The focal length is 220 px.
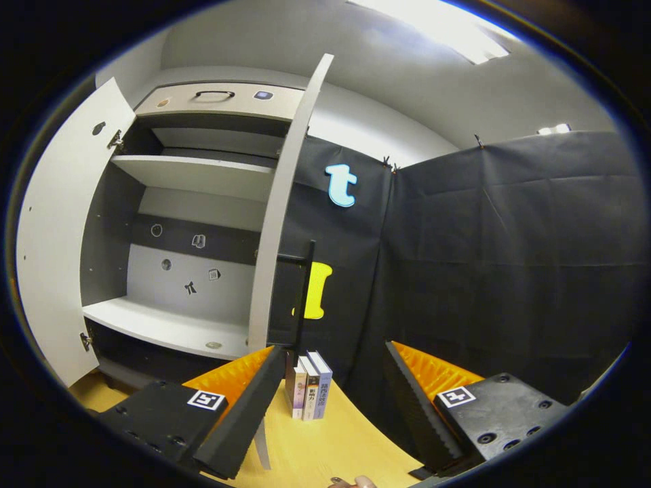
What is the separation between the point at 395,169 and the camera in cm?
130.3

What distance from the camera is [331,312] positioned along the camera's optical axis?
1130 mm

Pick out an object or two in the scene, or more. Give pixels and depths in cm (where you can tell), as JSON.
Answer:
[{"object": "black cloth wall", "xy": [504, 271], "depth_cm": 59.8}, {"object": "table", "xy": [328, 454]}]

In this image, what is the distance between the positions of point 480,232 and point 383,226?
60.4 cm

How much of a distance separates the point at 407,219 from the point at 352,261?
40.3 centimetres

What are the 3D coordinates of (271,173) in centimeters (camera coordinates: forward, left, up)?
(44.6, 11.9, 17.7)

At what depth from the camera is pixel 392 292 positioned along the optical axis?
1.07 metres

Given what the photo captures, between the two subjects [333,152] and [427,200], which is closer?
[427,200]

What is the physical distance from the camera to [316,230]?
1.11 meters

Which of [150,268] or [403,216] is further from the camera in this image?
[403,216]

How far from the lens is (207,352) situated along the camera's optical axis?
0.35m

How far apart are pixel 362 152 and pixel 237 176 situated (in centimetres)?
108.8

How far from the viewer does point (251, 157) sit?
2.206ft

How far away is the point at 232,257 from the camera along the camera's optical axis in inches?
24.29

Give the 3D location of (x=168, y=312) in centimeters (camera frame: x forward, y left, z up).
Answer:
(49.8, 47.4, -22.8)

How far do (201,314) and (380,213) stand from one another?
3.574ft

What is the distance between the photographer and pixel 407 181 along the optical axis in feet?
3.84

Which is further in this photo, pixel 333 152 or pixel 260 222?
pixel 333 152
